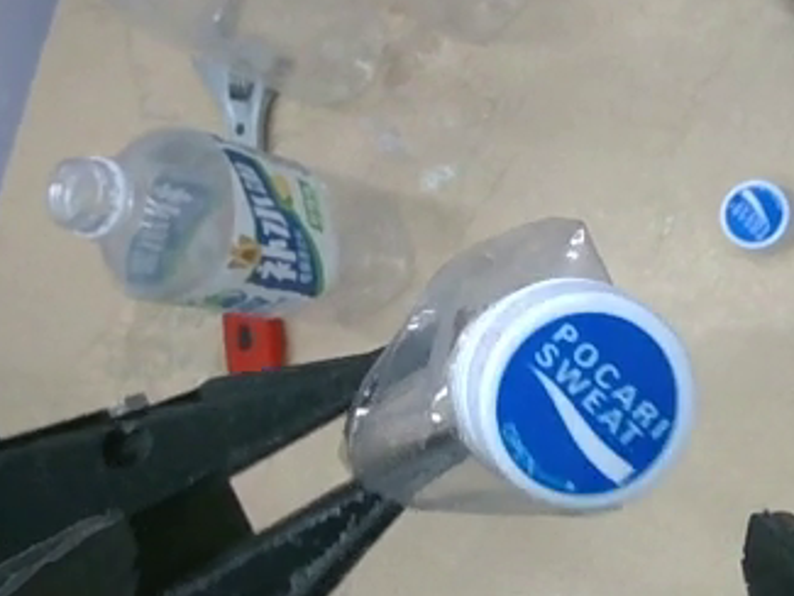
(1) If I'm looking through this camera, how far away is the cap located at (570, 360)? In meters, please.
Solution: About 0.138 meters
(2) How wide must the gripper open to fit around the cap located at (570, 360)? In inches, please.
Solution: About 1.2 inches
